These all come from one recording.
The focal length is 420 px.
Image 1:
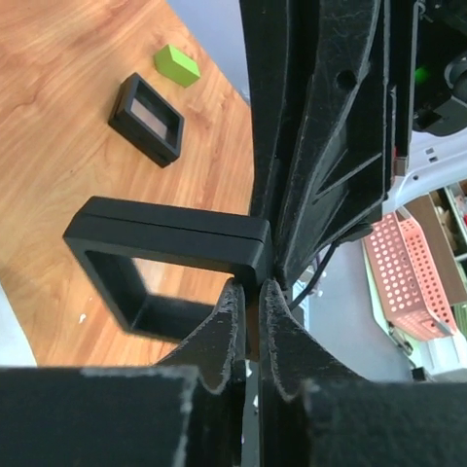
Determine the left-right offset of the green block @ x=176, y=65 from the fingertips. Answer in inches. Left by 3.7 inches.
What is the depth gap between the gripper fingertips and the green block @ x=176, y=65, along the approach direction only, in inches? 15.0 inches.
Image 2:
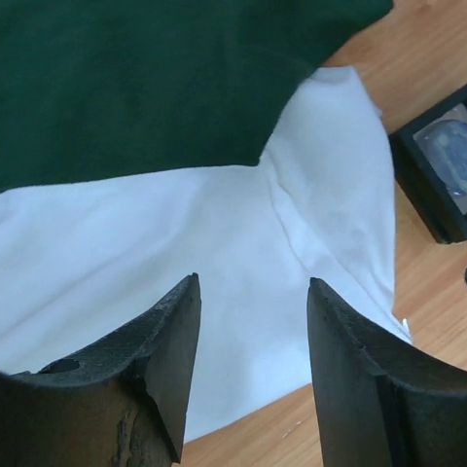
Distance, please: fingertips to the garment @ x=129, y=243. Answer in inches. 2.6 inches.
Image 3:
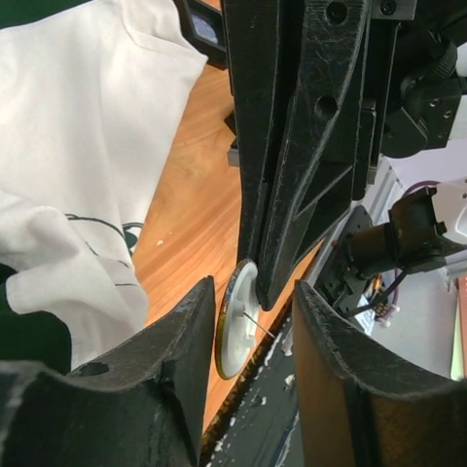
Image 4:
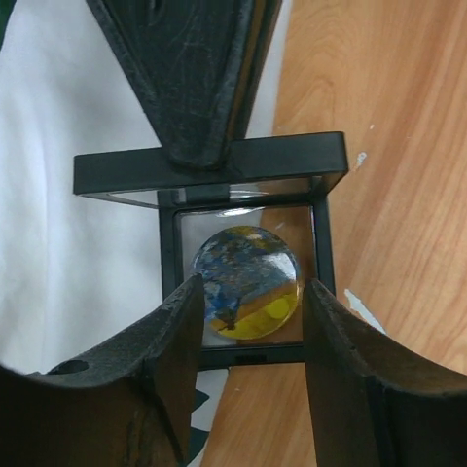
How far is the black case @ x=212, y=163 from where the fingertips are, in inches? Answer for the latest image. 2.5 inches.
